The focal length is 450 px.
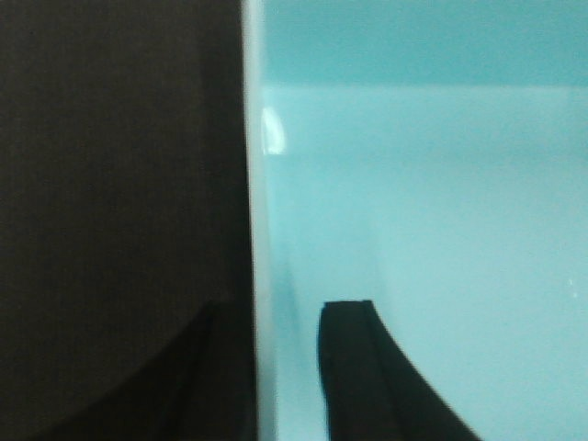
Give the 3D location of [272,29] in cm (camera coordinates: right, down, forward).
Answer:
(-0.4, -6.5, 17.2)

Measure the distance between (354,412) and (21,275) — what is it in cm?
17.9

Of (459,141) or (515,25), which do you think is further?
(459,141)

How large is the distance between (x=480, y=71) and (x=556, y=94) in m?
0.05

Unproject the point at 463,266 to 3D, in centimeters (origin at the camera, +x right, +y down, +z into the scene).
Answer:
(8.0, 2.9, 20.4)

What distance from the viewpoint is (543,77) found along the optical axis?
0.22 m

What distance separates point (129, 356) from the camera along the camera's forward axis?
0.639 feet

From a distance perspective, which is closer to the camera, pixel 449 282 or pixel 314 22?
pixel 314 22

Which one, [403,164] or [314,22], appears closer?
[314,22]

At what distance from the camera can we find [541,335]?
0.20 metres

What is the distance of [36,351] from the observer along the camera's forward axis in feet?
0.63

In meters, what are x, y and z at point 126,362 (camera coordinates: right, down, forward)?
(-0.066, 0.068, 0.194)

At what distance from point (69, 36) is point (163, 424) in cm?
22.6

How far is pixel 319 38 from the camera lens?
0.586 feet

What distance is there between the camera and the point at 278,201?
0.20 meters

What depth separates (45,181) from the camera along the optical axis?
0.21 meters

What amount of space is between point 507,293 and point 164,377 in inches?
6.95

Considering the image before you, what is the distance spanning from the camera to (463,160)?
0.21 meters

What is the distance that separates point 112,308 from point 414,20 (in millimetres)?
170

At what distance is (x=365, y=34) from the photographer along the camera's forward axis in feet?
0.58
